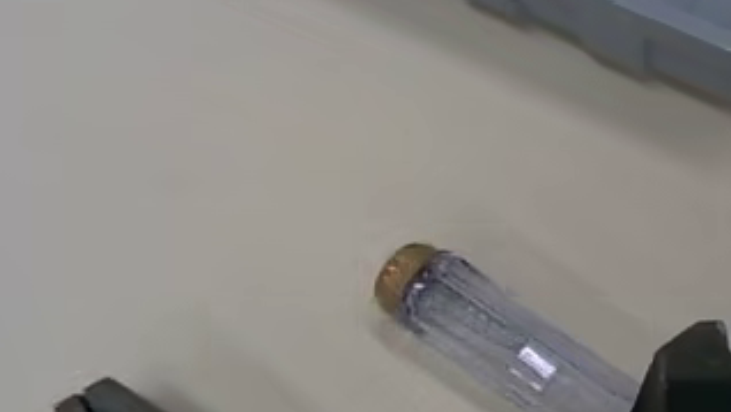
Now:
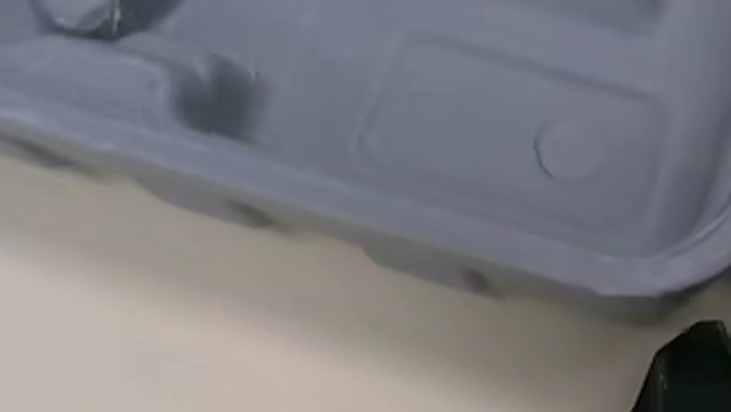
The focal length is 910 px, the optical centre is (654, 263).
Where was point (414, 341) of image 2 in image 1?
[594, 102]
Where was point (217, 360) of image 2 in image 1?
[473, 93]
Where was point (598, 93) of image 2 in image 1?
out of view
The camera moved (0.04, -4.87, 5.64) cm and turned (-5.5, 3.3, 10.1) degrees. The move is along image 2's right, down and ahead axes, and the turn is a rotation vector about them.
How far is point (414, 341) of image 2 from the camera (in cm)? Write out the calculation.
Match in image 1: (594, 102)
Lens distortion: small
Corrected for the turn = (594, 102) rotated by (5.5, -3.3, -10.1) degrees = (503, 27)
Parallax in y = 27 − 341 = -314 px
Pixels from centre = 27 − 263 = -236 px
Depth = (focal length × move down − pixels from centre × move ahead) ÷ parallax = (910 × (-4.87) − (-236) × 5.64) ÷ (-314) = (-4431.7 − (-1331.04)) ÷ (-314) = -3100.66 ÷ (-314) = 9.9 cm
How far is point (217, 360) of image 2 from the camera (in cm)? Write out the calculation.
Match in image 1: (473, 93)
Lens distortion: small
Corrected for the turn = (473, 93) rotated by (5.5, -3.3, -10.1) degrees = (378, 39)
Parallax in y = 39 − 360 = -321 px
Pixels from centre = 39 − 263 = -224 px
Depth = (focal length × move down − pixels from centre × move ahead) ÷ parallax = (910 × (-4.87) − (-224) × 5.64) ÷ (-321) = (-4431.7 − (-1263.36)) ÷ (-321) = -3168.34 ÷ (-321) = 9.9 cm
